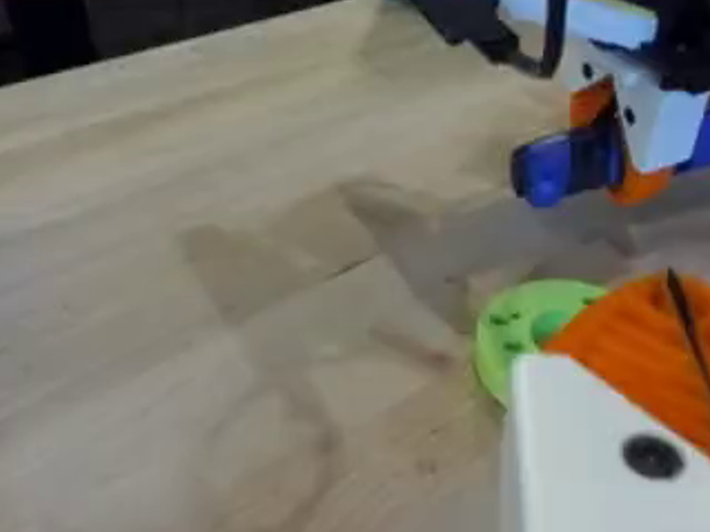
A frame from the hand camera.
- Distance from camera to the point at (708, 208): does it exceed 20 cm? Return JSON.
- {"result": true}
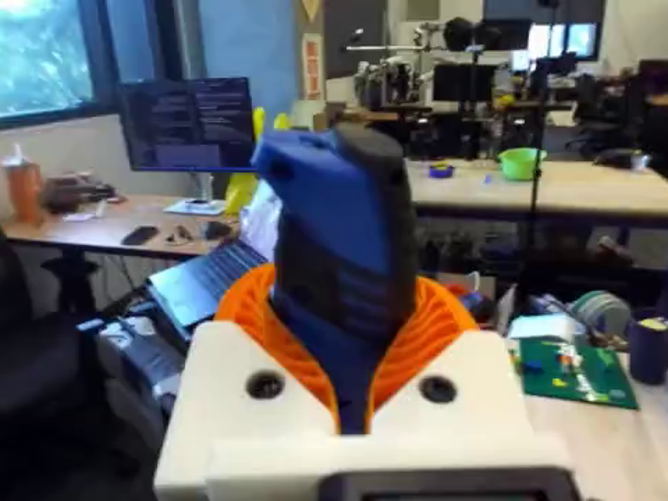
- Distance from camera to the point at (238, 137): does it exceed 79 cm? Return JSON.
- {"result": true}
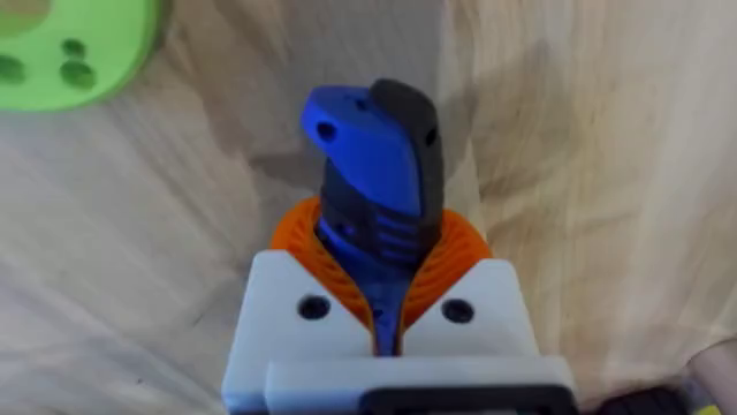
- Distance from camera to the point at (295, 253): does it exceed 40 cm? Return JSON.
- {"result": false}
